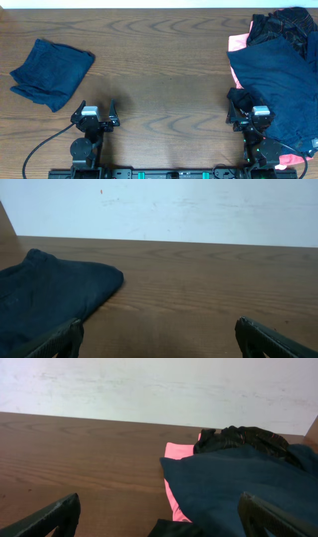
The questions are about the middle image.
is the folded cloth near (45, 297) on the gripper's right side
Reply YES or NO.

NO

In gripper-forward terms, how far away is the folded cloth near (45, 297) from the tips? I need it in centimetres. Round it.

17 centimetres

